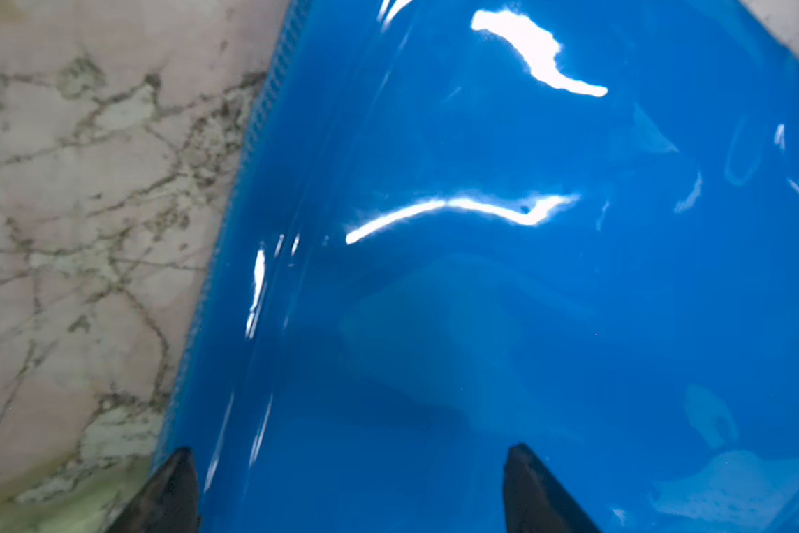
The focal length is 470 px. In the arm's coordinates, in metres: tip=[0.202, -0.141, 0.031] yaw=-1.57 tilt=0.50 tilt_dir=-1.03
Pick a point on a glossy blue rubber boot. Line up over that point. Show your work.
Glossy blue rubber boot: at (560, 235)
Where the gripper would land: (319, 421)
Gap right in the image ≈ 0.061 m
Gap up in the image ≈ 0.038 m
Image right, in the arm's axes = (cos(yaw), sin(yaw)) = (cos(-1.57), sin(-1.57)) = (0.001, -1.000)
Image up, in the arm's axes = (-sin(yaw), cos(yaw)) = (1.000, 0.001)
Move = gap right × image right + gap up × image up = 0.061 × (0.001, -1.000) + 0.038 × (1.000, 0.001) = (0.038, -0.061) m
New position = tip + move = (0.202, -0.141) + (0.038, -0.061) = (0.240, -0.202) m
Distance to move = √(0.038² + (-0.061)²) = 0.072 m
Lined up already (within 0.02 m)? 0.072 ≥ 0.02, so no
